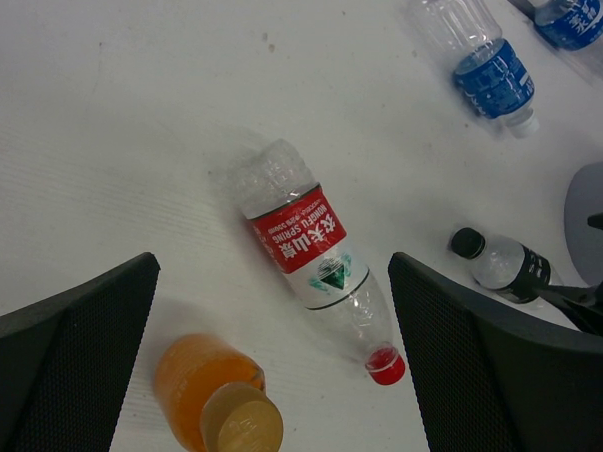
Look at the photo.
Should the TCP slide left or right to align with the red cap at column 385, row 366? Right
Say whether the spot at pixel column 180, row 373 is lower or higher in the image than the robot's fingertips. Lower
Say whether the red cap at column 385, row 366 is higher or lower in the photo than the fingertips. Lower
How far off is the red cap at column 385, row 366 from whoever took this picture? 13.2 in
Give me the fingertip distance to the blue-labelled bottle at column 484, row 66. 15.6 in
